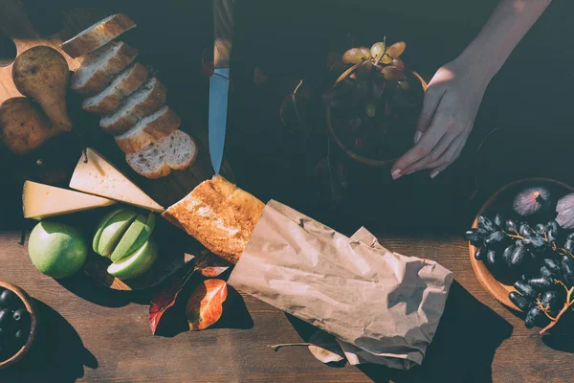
[request] How far off is the crumpled paper bag at (345, 286) from whoever took this picture? Answer in a sentence.
[reply] The distance between the camera and the crumpled paper bag at (345, 286) comes out to 74.4 cm.
[request] Say the depth of the point at (298, 75). Answer in a sentence.
[reply] Seen from the camera, the point at (298, 75) lies at a depth of 86.0 cm.
[request] What's the distance to the wooden bowl at (350, 150) from the camera position? Answer in a sentence.
[reply] The estimated depth of the wooden bowl at (350, 150) from the camera is 78.5 cm.
[request] Does the cheese wedge at (108, 182) fall at a range of less than 40 cm from the camera? Yes or no?
[reply] no
[request] What's the camera depth reading for the point at (345, 222)? Answer in a sentence.
[reply] Looking through the camera, the point at (345, 222) is about 85.2 cm away.
[request] Where along the depth axis is the point at (415, 61), counting from the camera? Answer in a sentence.
[reply] In this image, the depth of the point at (415, 61) is roughly 86.3 cm.
[request] how far between the wooden bowl at (350, 150) and the crumpled paper bag at (345, 286)
Answer in a sentence.
[reply] Taking depth into account, the wooden bowl at (350, 150) and the crumpled paper bag at (345, 286) are 17.5 cm apart.
[request] Quick one: depth of the point at (260, 170)? Answer in a sentence.
[reply] The depth of the point at (260, 170) is 85.1 cm.
